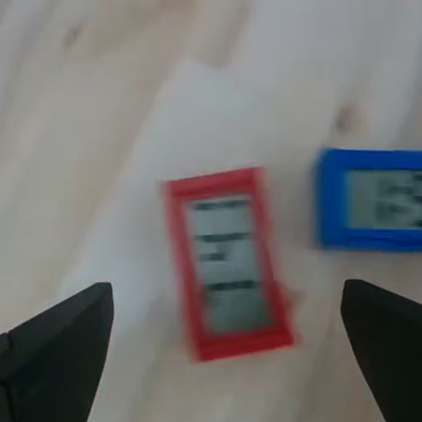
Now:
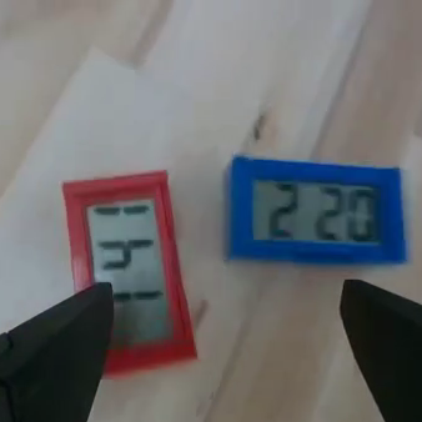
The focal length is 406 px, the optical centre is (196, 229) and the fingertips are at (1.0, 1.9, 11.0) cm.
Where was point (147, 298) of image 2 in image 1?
[243, 287]
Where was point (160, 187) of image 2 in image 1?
[253, 183]
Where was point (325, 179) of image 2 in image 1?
[418, 166]
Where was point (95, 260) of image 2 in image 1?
[193, 253]
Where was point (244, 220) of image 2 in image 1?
[335, 210]
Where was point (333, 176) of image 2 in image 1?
out of view
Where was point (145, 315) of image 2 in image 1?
[243, 303]
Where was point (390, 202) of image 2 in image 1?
out of view
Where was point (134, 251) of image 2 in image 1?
[230, 244]
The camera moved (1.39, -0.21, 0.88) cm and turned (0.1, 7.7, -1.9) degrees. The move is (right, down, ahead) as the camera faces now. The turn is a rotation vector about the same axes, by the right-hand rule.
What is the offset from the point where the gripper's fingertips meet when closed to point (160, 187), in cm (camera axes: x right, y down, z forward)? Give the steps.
Same point in image 1: (253, 183)
Lens distortion: small
Corrected for the turn = (253, 183) rotated by (-0.1, -7.7, 1.9) degrees = (200, 185)
Parallax in x = 200 - 160 = 40 px
Pixels from centre = 200 - 196 = 4 px
Depth = (focal length · move right - pixels from centre · move ahead) / parallax = (406 · 1.39 - 4 · 0.88) / 40 = (564.34 - 3.52) / 40 = 560.82 / 40 = 14.0 cm
Right of the camera = (x - centre x) · depth / focal length = (160 - 196) · 14.0 / 406 = -1.2 cm
Down from the camera = (y - centre y) · depth / focal length = (187 - 229) · 14.0 / 406 = -1.4 cm
Offset = (right, down, depth) - fingertips = (-1.2, -1.4, 14.0) - (1.0, 1.9, 11.0) = (-2.2, -3.3, 3.0) cm
Would closing now pinch that exact spot? no
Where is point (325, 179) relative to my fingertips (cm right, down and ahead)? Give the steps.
Same point in image 1: (418, 166)
Lens distortion: small, but the parallax is too slight for a reliable depth
Depth by eye ≈ 14.4 cm
Right of the camera = (x - centre x) · depth / focal length = (325 - 196) · 14.4 / 406 = 4.6 cm
Down from the camera = (y - centre y) · depth / focal length = (179 - 229) · 14.4 / 406 = -1.8 cm
Offset = (right, down, depth) - fingertips = (4.6, -1.8, 14.4) - (1.0, 1.9, 11.0) = (3.6, -3.7, 3.4) cm
Would closing now pinch that exact spot? no
